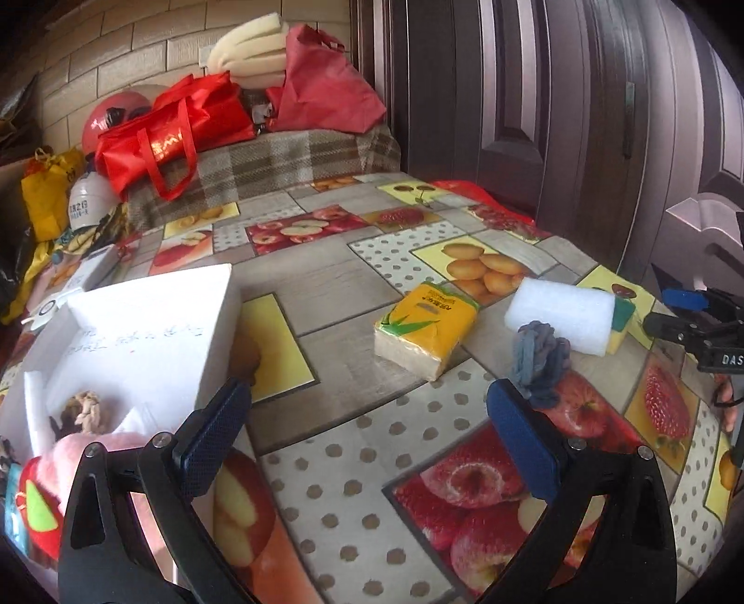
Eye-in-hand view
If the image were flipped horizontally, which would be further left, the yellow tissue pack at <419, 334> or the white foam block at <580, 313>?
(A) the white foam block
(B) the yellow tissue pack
(A) the white foam block
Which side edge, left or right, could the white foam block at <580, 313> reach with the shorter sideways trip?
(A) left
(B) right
(B) right
